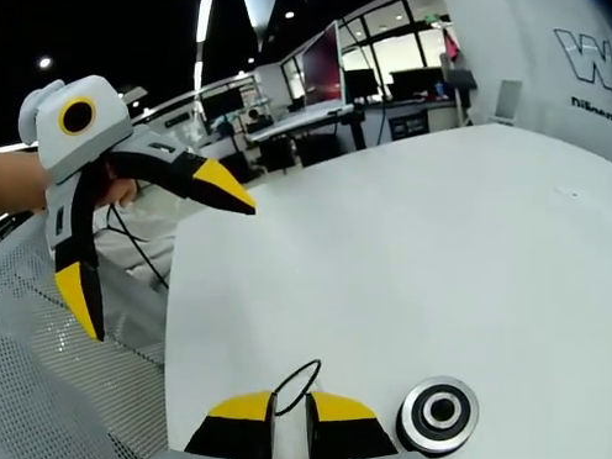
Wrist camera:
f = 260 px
the point at (376, 267) depth estimate (inches) = 9.1
nearest to cam (the point at (144, 147)|the point at (206, 57)) = point at (144, 147)
estimated depth of the point at (267, 275) (inches) = 10.2
the point at (185, 107) depth from viewpoint (inches) = 159.4
line length the point at (206, 57) to the point at (185, 107) (inches) = 42.4
depth order the point at (442, 444) vs the point at (281, 290) - farther = point at (281, 290)
